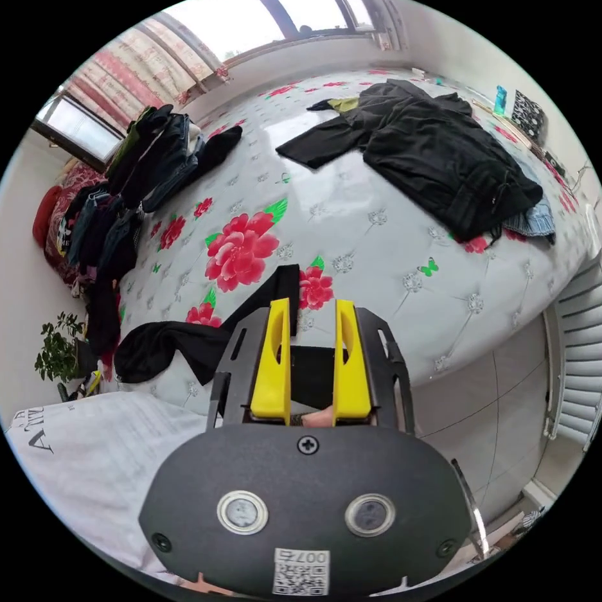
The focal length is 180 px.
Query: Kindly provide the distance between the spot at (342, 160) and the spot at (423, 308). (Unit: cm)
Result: 44.3
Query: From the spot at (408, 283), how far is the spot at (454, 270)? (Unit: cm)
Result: 10.7
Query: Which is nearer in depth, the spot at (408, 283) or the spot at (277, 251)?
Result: spot at (408, 283)
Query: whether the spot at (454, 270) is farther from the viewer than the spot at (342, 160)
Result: No.
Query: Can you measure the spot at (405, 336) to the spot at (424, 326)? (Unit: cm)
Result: 4.2
